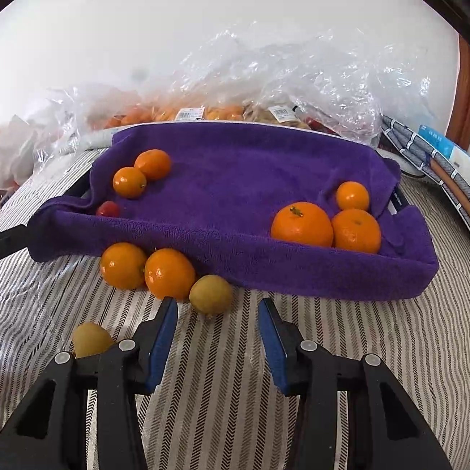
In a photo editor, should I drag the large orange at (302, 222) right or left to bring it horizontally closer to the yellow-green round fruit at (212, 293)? left
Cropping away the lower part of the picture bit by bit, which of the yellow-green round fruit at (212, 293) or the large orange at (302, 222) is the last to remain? the large orange
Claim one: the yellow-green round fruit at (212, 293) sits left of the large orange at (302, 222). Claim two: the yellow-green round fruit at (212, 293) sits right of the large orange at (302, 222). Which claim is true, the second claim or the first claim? the first claim
